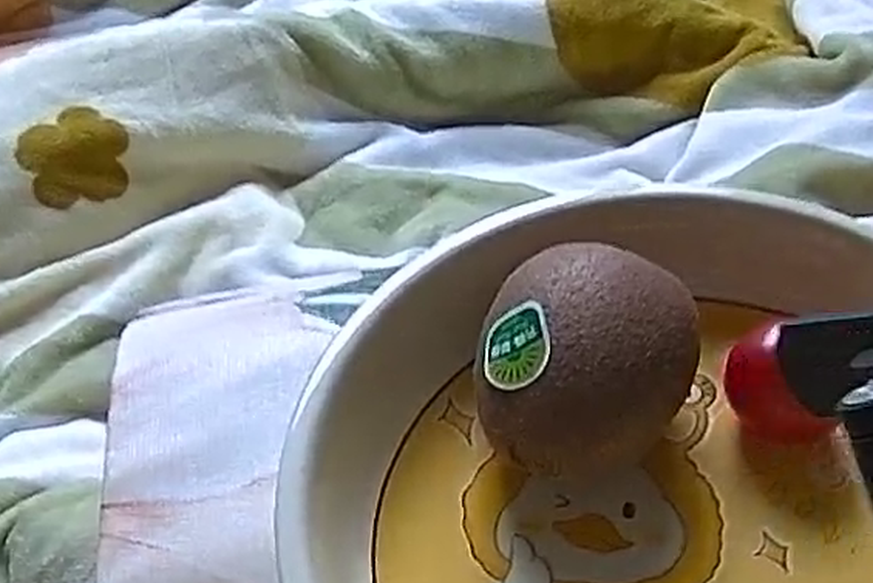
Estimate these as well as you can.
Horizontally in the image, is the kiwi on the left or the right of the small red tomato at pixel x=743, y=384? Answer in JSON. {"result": "left"}
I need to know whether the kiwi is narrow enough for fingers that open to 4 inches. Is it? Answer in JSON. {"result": true}
